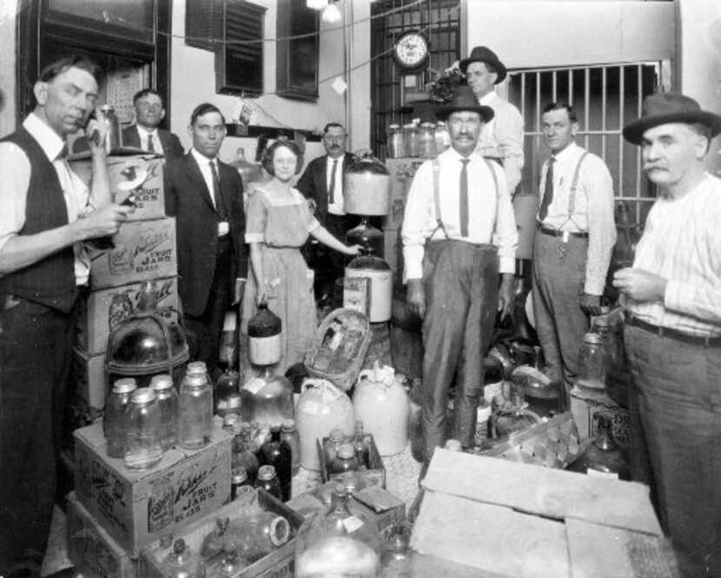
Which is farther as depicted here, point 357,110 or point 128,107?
point 357,110

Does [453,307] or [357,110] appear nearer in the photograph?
[453,307]

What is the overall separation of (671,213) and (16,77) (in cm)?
408

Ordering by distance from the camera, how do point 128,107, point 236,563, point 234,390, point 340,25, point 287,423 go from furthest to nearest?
point 340,25 → point 128,107 → point 234,390 → point 287,423 → point 236,563

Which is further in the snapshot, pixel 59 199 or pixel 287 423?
pixel 287 423

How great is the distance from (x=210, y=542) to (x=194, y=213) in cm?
237

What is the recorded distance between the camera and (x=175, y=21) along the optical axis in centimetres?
545

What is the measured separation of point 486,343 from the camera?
3451 millimetres

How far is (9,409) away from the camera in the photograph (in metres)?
2.31

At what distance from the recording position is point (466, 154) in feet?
11.5

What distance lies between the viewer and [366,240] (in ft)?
17.7

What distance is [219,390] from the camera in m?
3.89

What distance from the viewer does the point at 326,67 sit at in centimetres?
786

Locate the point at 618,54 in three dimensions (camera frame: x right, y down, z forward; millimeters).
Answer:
(2644, -2412, 6141)

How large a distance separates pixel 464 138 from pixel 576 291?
4.38 feet

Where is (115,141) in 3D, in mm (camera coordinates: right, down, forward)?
(-1190, -721, 2912)

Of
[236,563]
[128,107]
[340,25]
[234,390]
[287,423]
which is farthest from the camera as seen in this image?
[340,25]

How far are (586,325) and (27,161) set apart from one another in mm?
3403

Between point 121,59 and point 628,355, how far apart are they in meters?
4.71

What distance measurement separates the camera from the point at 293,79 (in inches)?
278

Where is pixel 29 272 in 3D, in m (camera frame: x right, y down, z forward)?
(-1.26, -0.06, 2.29)

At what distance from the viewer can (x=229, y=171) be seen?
429 centimetres

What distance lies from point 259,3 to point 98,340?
492 centimetres
